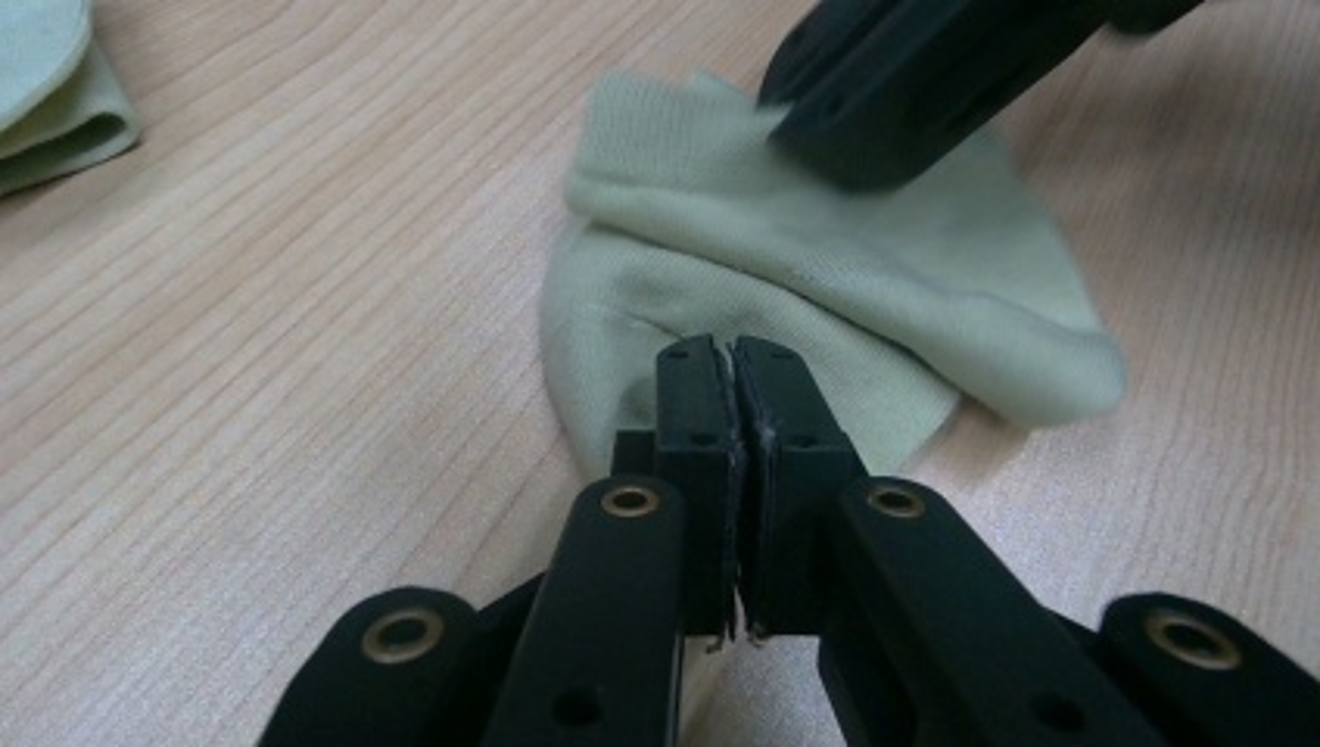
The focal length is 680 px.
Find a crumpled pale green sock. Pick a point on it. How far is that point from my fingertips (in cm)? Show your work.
Where the fingertips would meet: pixel (721, 412), depth ≈ 11.2 cm
Crumpled pale green sock: pixel (870, 294), depth ≈ 10.5 cm
Forward = object depth - fingertip depth = 10.5 - 11.2 = -0.7 cm
Right of the fingertips ≈ 2.3 cm
Down from the fingertips ≈ -1.9 cm
Straight-line distance = √(forward² + right² + down²) = √((-0.7)² + 2.3² + (-1.9)²) = 3.1 cm
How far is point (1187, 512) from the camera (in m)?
0.11
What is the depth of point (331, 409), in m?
0.11
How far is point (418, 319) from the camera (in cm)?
12.1
